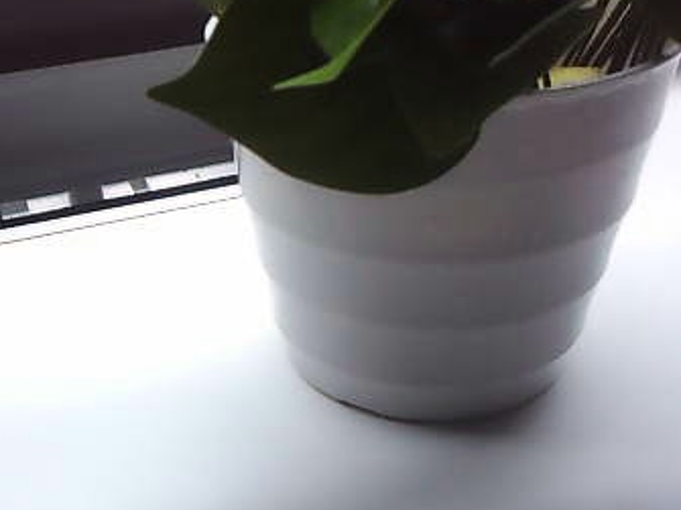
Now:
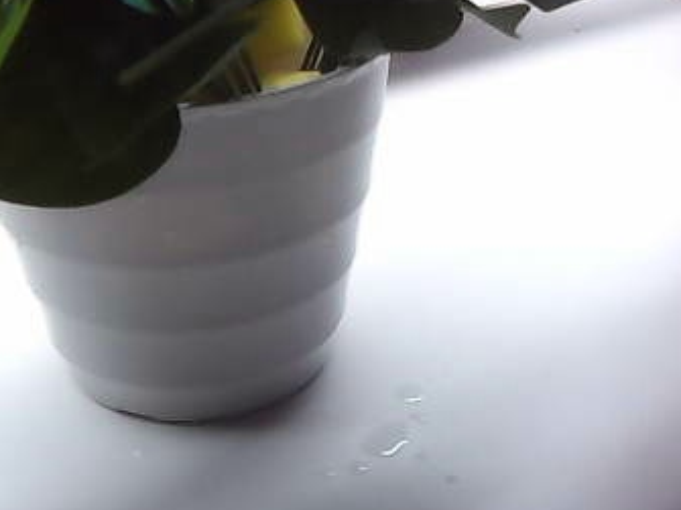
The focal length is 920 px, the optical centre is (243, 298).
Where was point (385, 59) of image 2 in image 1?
[678, 58]
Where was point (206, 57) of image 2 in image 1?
[555, 47]
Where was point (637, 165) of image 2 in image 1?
out of view
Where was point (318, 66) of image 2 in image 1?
[604, 62]
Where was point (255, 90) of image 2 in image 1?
[545, 85]
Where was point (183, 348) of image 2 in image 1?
[422, 346]
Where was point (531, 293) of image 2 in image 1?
out of view
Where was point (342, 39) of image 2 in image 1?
out of view
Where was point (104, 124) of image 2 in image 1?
[442, 112]
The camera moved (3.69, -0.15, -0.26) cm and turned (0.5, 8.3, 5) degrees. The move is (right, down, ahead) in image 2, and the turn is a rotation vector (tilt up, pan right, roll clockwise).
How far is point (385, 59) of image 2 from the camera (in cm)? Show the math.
Same point in image 1: (678, 58)
Lens distortion: small
Without the rotation = (678, 58) rotated by (-0.5, -8.3, -5) degrees = (503, 50)
Shift in x = 503 - 385 = 118 px
Pixels from centre = 503 - 243 = 260 px
Depth = (focal length · move right - pixels from centre · move ahead) / shift = (920 · 3.69 - 260 · (-0.26)) / 118 = (3394.8 - (-67.6)) / 118 = 3462.4 / 118 = 29.3 cm
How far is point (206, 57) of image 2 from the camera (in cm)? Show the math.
Same point in image 1: (555, 47)
Lens distortion: small
Without the rotation = (555, 47) rotated by (-0.5, -8.3, -5) degrees = (391, 45)
Shift in x = 391 - 206 = 185 px
Pixels from centre = 391 - 243 = 148 px
Depth = (focal length · move right - pixels from centre · move ahead) / shift = (920 · 3.69 - 148 · (-0.26)) / 185 = (3394.8 - (-38.48)) / 185 = 3433.28 / 185 = 18.6 cm
